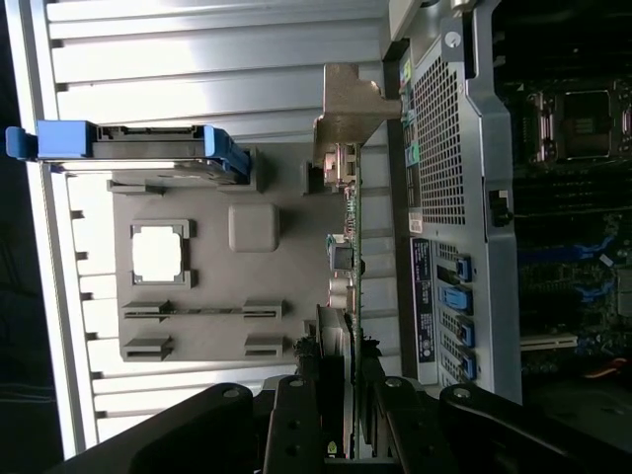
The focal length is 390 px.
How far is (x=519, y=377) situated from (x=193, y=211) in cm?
29.4

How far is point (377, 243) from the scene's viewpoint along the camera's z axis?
37.7cm

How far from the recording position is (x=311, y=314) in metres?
0.38

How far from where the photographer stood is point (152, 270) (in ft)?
1.16

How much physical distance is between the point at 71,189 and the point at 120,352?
0.16 m

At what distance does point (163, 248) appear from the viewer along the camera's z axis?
0.35 metres

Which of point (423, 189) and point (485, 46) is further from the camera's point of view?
point (423, 189)

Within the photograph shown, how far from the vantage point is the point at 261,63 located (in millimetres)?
364

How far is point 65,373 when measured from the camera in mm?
382

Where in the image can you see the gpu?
(352,276)

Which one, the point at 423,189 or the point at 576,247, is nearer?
the point at 423,189

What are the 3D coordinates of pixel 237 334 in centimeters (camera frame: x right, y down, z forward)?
(-7.5, 8.9, 37.5)

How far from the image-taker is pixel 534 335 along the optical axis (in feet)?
1.19

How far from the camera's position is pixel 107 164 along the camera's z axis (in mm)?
218

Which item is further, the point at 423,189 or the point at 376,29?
the point at 376,29

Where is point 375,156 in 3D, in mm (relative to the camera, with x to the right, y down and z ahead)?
(58, -81, 371)

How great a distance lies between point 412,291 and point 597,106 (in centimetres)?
23.8

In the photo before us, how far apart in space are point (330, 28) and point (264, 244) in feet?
0.80
